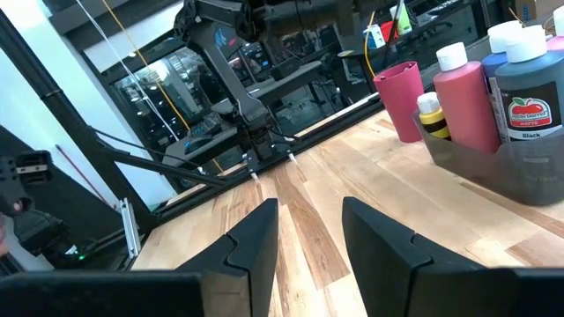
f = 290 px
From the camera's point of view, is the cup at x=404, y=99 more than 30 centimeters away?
Yes

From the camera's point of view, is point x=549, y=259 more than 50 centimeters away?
No

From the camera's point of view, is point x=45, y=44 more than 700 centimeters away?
No

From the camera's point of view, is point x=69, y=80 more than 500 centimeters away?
No

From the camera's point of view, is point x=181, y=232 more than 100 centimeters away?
No

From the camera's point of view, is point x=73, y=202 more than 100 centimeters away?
Yes

